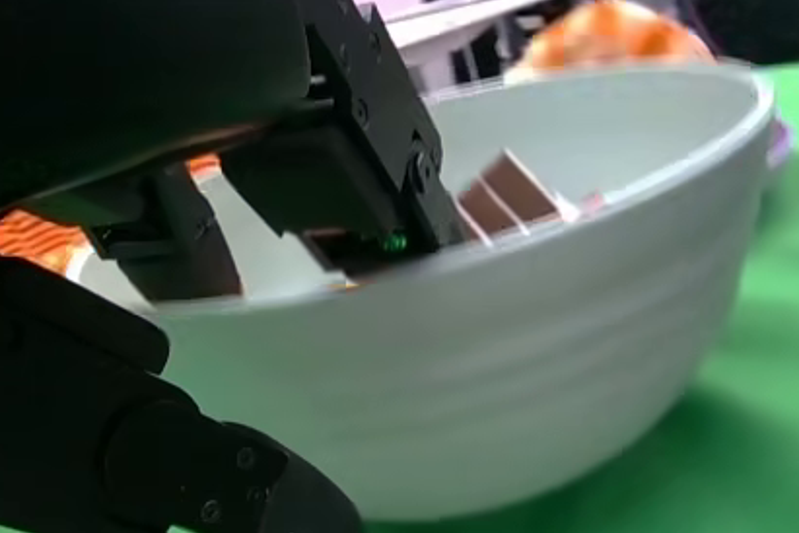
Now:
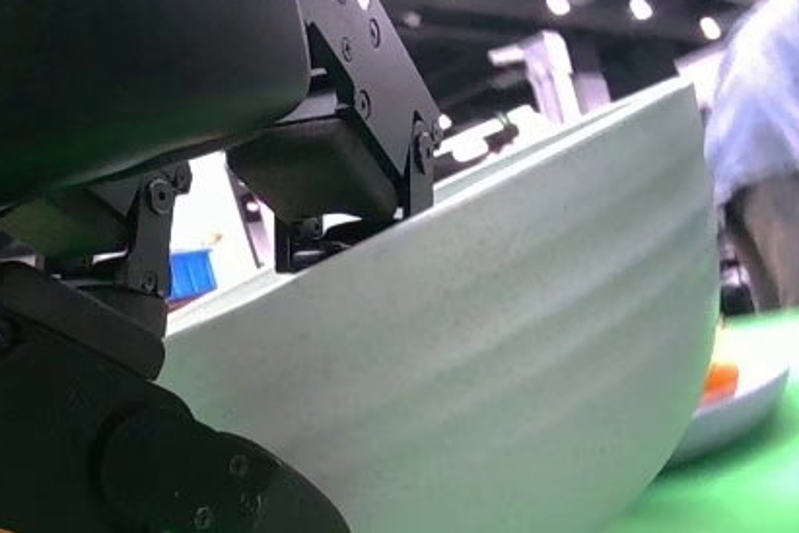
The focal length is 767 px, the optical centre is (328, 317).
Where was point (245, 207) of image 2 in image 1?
out of view
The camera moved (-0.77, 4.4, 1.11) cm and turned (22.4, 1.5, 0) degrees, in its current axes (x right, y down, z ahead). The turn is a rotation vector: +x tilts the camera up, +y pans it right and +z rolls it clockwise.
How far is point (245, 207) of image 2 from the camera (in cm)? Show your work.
Same point in image 1: out of view, so can't triangulate
Depth ≈ 148.4 cm
